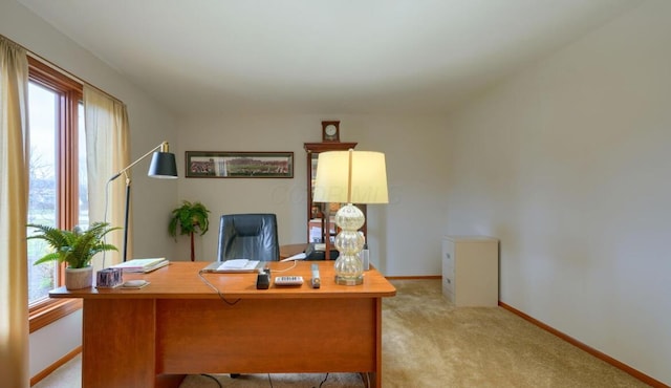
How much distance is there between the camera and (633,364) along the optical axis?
1849mm

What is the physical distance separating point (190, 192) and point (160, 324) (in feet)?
9.27

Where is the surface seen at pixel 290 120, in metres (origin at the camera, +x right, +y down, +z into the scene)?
(-0.63, -1.05, 4.11)

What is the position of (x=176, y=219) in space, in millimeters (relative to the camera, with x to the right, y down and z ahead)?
(-2047, 331, 3746)

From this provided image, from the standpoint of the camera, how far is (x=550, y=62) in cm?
244

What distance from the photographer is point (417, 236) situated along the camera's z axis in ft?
13.7

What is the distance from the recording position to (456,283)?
3.09 metres

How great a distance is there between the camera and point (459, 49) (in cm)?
231

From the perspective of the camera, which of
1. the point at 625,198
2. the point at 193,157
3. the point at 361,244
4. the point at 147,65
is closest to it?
the point at 361,244

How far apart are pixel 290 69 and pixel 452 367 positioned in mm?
2705

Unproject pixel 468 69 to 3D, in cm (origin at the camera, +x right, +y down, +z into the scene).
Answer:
(123, -115, 269)

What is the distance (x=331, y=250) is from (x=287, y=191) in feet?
6.18

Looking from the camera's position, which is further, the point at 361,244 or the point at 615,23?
the point at 615,23

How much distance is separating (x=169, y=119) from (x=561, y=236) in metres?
4.47

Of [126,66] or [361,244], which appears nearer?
[361,244]

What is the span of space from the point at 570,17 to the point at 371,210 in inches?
111

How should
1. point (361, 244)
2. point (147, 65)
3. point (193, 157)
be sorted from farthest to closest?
point (193, 157), point (147, 65), point (361, 244)

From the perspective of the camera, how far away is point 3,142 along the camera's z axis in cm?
159

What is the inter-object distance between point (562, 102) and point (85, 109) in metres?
3.76

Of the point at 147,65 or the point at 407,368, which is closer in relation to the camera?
the point at 407,368

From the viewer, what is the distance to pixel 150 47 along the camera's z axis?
2252mm

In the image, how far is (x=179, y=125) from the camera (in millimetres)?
4035

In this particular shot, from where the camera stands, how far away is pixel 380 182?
4.79ft
